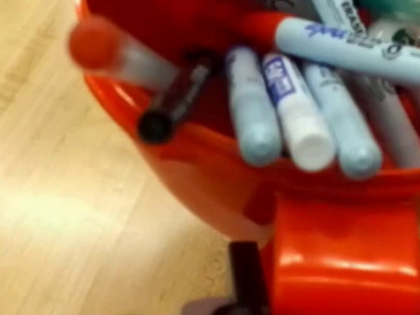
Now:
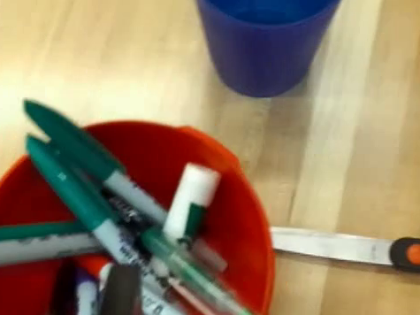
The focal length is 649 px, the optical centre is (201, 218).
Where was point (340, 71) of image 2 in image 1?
hidden
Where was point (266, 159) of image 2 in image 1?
hidden
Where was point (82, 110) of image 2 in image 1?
hidden
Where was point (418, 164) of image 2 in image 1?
out of view
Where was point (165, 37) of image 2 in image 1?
out of view
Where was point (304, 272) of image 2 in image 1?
hidden
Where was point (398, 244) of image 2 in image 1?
out of view
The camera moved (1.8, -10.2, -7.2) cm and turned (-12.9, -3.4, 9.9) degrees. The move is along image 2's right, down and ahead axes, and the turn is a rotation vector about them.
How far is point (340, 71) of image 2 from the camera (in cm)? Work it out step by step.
In image 1: hidden, so can't triangulate
Depth: about 40.2 cm
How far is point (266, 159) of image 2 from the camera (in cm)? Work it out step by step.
In image 1: hidden, so can't triangulate
Depth: about 39.0 cm
